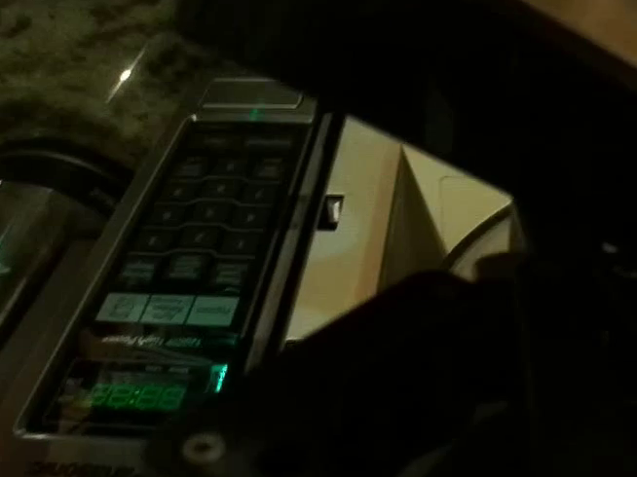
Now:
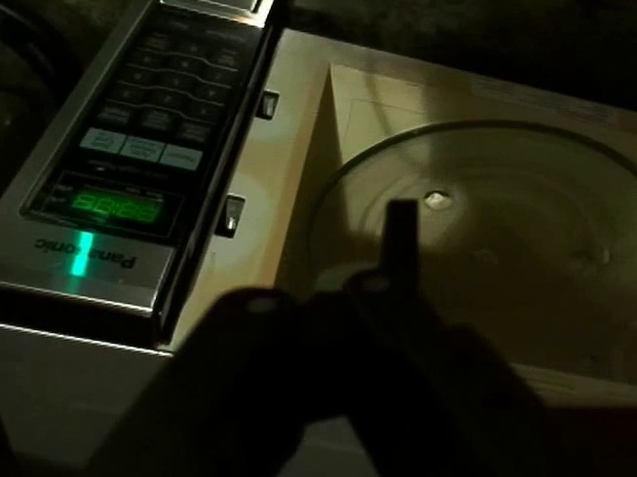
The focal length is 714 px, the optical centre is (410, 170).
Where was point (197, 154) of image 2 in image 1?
[232, 302]
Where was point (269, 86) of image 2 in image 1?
[331, 187]
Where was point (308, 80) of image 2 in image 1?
[376, 171]
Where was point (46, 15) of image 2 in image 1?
[111, 154]
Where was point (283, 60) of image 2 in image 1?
[347, 153]
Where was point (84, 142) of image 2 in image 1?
[100, 314]
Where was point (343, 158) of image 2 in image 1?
[446, 244]
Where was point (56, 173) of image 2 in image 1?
[64, 364]
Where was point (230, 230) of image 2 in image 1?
hidden
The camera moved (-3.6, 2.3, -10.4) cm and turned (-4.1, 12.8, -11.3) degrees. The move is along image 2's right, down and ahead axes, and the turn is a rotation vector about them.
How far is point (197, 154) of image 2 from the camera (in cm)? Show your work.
Same point in image 1: (232, 302)
Lens distortion: small
Without the rotation = (232, 302) rotated by (4.1, -12.8, 11.3) degrees = (33, 203)
Shift in x = 33 - 197 = -164 px
Pixels from centre = 33 - 410 = -377 px
Depth = (focal length * move right - pixels from centre * move ahead) / shift = (714 * (-3.6) - (-377) * (-10.4)) / (-164) = (-2570.4 - 3920.8) / (-164) = -6491.2 / (-164) = 39.6 cm
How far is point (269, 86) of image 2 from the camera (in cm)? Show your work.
Same point in image 1: (331, 187)
Lens distortion: small
Without the rotation = (331, 187) rotated by (4.1, -12.8, 11.3) degrees = (167, 103)
Shift in x = 167 - 269 = -102 px
Pixels from centre = 167 - 410 = -243 px
Depth = (focal length * move right - pixels from centre * move ahead) / shift = (714 * (-3.6) - (-243) * (-10.4)) / (-102) = (-2570.4 - 2527.2) / (-102) = -5097.6 / (-102) = 50.0 cm
